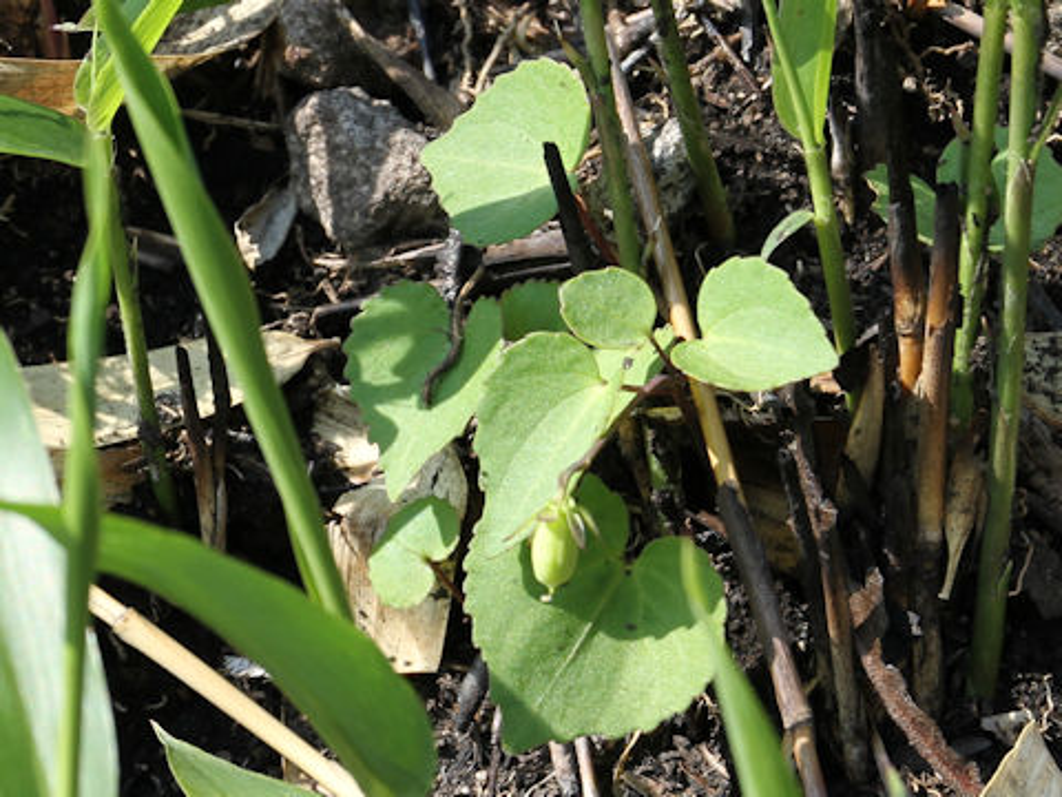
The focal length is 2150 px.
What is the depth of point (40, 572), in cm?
27.6
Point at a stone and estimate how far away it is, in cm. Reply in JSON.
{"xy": [359, 169], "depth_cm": 41.5}
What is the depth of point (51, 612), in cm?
27.2
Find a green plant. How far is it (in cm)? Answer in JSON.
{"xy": [549, 485], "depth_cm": 30.9}
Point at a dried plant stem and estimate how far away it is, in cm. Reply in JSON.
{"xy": [934, 448], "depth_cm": 33.3}
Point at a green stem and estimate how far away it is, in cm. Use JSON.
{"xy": [142, 384], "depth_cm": 36.7}
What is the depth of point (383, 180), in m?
0.413
